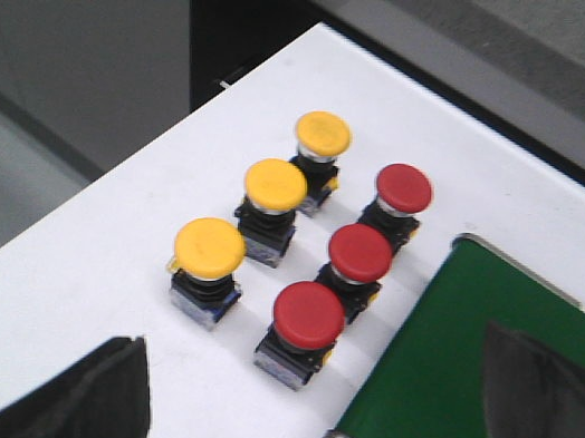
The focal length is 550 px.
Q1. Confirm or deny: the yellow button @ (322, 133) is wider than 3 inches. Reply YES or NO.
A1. NO.

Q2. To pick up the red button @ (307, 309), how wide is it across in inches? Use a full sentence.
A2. Edge to edge, the red button @ (307, 309) spans 1.4 inches.

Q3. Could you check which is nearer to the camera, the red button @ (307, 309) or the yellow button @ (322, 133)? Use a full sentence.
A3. The nearer to the camera, of the red button @ (307, 309) and the yellow button @ (322, 133), is the red button.

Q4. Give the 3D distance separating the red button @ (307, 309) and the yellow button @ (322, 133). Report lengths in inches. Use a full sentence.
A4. The segment joining the red button @ (307, 309) and the yellow button @ (322, 133) has a length of 5.0 inches.

